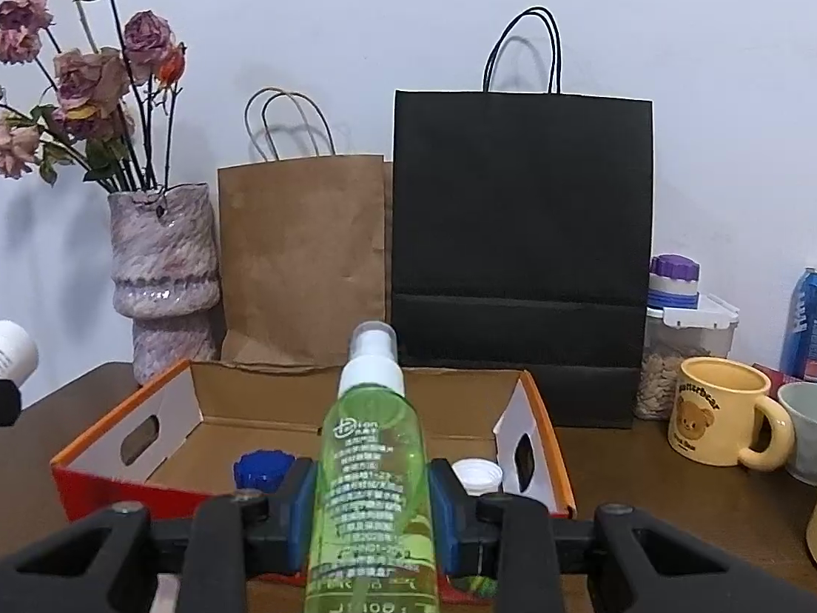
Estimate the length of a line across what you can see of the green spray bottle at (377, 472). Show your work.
Real span ~ 2.5 cm
Opposite edges: (317, 472), (428, 472)
Span in the image = 428 - 317 = 111 px
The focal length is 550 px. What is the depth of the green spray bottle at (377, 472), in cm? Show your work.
Distance = focal length * real span / span in the image = 550 * 2.5 / 111 = 12.4 cm
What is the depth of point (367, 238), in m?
0.58
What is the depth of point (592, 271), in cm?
49.0
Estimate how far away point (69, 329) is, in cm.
78.5
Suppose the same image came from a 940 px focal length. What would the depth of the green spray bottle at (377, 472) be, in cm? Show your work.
Distance = focal length * real span / span in the image = 940 * 2.5 / 111 = 21.2 cm
